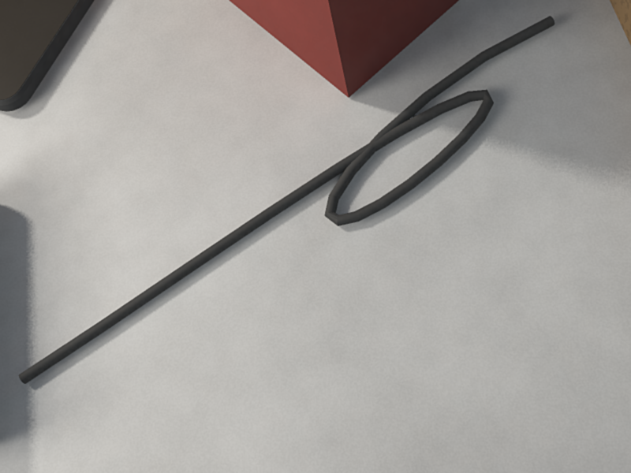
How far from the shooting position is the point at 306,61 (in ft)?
0.982

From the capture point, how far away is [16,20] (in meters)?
0.330

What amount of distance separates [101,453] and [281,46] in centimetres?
18.6

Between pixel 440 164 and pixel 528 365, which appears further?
pixel 440 164

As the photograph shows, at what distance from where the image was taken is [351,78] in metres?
0.281

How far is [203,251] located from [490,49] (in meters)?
0.145

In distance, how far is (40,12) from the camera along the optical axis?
1.082 ft

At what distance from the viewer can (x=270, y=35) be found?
311mm

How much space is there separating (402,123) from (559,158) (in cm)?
6.3

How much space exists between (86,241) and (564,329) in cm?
19.1

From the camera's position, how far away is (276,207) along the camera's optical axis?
272mm

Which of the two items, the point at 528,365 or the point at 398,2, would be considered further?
the point at 398,2

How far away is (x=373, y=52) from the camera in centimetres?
28.0

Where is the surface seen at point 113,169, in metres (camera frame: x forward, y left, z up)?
(0.297, 0.088, 0.029)

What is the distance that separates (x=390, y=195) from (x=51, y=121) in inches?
6.37

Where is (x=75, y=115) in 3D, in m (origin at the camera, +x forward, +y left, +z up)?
(0.312, 0.110, 0.055)

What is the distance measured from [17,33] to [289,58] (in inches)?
5.29

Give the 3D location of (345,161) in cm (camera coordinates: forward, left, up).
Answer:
(27.5, -1.2, 3.0)

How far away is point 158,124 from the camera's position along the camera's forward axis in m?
0.302

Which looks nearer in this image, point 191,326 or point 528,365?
point 528,365

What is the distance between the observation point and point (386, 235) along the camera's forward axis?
0.866ft
